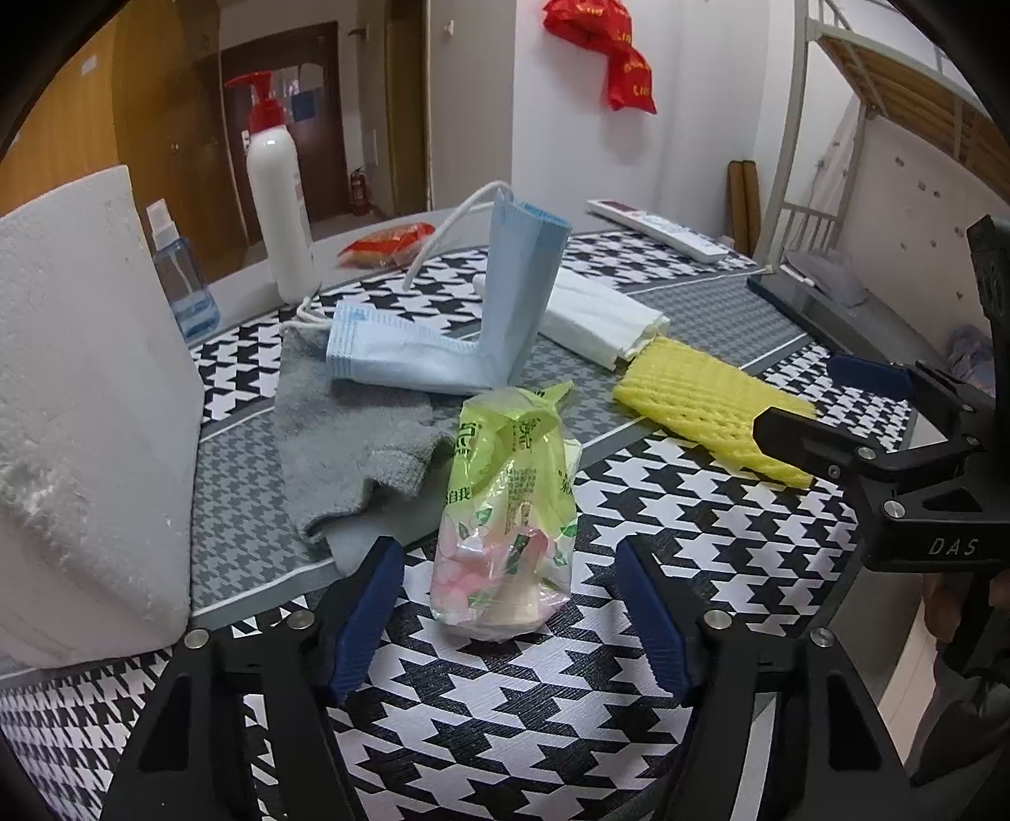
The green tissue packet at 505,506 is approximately 4.0cm in width.
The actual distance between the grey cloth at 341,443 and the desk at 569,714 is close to 14.5cm.
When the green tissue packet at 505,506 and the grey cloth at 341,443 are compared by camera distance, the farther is the grey cloth.
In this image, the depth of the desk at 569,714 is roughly 9.9cm.
